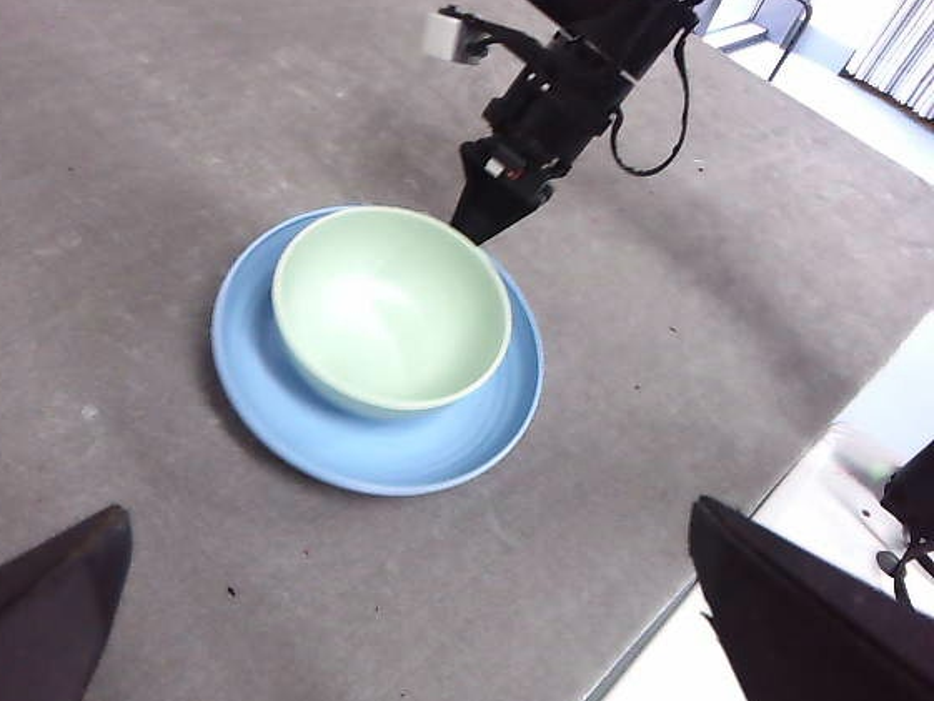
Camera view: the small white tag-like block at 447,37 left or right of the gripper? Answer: Right
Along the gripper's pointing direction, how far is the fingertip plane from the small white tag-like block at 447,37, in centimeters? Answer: Roughly 41.1 centimeters
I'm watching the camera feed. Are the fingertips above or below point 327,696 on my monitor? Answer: Above
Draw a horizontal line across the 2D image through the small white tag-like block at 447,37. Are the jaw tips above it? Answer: No
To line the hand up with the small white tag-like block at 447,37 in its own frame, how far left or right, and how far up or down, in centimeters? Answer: Right: 2.0 centimeters / up: 8.3 centimeters
